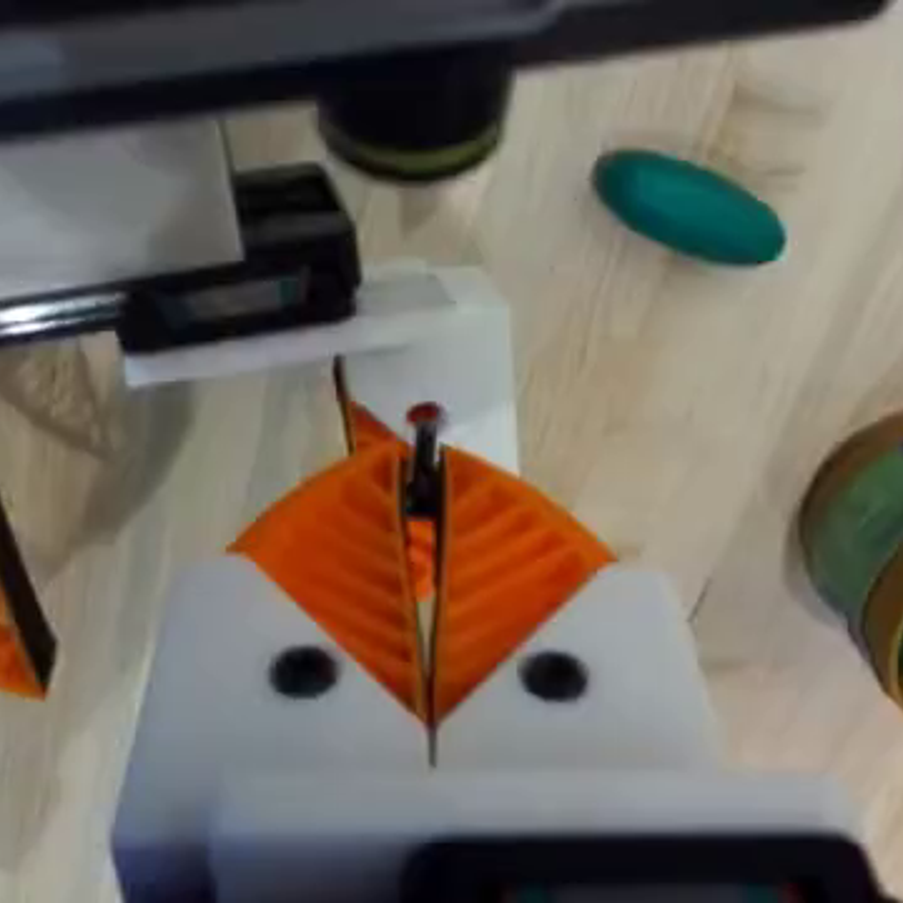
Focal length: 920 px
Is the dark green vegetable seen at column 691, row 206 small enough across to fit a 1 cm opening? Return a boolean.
False

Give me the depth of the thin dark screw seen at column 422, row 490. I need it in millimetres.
Around 188 mm

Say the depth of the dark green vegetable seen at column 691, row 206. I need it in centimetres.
Around 37.2 cm

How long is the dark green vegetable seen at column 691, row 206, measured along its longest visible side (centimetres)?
Around 8.9 cm

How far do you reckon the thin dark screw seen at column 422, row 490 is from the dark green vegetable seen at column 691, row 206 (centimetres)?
Around 23.9 cm

